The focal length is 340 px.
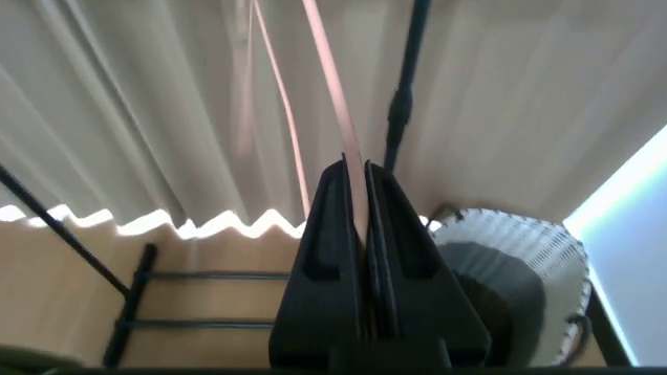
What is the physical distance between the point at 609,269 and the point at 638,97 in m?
0.50

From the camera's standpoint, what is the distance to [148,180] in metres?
1.03

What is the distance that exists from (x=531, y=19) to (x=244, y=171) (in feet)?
2.64

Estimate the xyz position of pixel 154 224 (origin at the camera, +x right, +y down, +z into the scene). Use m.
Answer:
(-0.631, 0.131, 1.192)

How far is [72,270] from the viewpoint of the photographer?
111.3cm

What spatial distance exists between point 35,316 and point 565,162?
5.600ft

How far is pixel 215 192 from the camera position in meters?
1.11

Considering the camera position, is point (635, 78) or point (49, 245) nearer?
point (635, 78)

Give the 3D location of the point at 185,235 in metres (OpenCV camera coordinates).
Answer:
(-0.519, 0.167, 1.186)

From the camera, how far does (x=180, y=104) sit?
2.675 ft

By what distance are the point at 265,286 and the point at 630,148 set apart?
110.7cm

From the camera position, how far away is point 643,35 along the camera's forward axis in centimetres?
73.1

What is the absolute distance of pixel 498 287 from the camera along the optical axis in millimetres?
972

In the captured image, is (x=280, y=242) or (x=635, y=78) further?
(x=280, y=242)

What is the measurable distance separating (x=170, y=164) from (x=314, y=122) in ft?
1.46

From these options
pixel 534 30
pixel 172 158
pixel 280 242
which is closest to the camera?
pixel 534 30

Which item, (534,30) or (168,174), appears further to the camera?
(168,174)

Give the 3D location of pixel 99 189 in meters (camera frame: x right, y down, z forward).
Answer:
(-0.724, 0.005, 1.040)

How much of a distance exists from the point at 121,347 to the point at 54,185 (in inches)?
20.49

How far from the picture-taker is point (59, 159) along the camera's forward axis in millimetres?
931

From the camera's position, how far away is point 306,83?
2.574 ft

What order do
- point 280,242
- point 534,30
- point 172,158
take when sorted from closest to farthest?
point 534,30 → point 172,158 → point 280,242

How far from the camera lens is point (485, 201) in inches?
48.18
